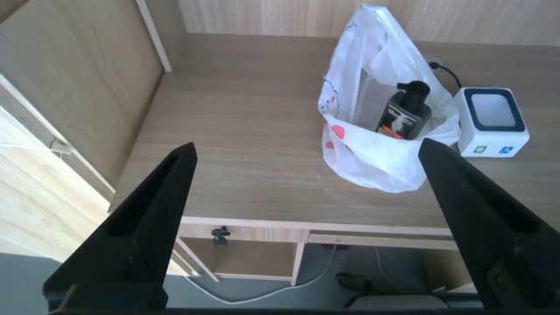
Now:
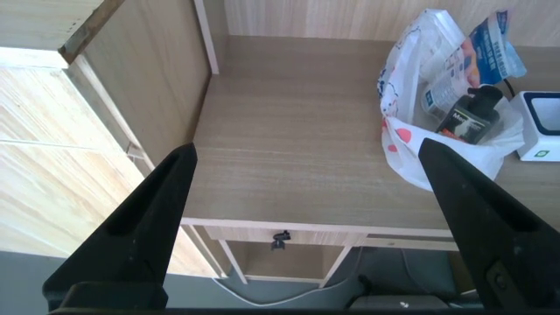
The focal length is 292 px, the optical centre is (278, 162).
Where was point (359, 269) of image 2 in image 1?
[332, 267]
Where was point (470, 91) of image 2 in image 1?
[399, 86]
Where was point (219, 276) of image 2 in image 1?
[189, 274]
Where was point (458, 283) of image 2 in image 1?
[428, 281]
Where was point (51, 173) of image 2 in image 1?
out of view
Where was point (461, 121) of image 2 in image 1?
[395, 116]
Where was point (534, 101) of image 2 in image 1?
[473, 97]
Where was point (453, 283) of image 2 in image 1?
[424, 281]
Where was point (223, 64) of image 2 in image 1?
[178, 61]
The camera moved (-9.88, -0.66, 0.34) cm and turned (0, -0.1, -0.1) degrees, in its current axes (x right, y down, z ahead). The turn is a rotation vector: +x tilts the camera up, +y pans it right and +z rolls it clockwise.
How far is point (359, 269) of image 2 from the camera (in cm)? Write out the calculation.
Match in image 1: (332, 267)
Lens distortion: small
Without the rotation = (332, 267) rotated by (0, 0.1, 0.1) degrees = (332, 267)
Disparity in x = 332 − 359 = -27 px
Pixels from centre = 332 − 278 = 54 px
Depth = (focal length × move right − pixels from centre × move ahead) / disparity = (292 × (-9.88) − 54 × 0.34) / (-27) = (-2884.96 − 18.36) / (-27) = -2903.32 / (-27) = 107.5 cm
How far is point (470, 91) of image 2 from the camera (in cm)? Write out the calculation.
Match in image 1: (399, 86)
Lens distortion: small
Without the rotation = (399, 86) rotated by (0, 0.1, 0.1) degrees = (400, 86)
Disparity in x = 400 − 470 = -70 px
Pixels from centre = 400 − 278 = 122 px
Depth = (focal length × move right − pixels from centre × move ahead) / disparity = (292 × (-9.88) − 122 × 0.34) / (-70) = (-2884.96 − 41.48) / (-70) = -2926.44 / (-70) = 41.8 cm
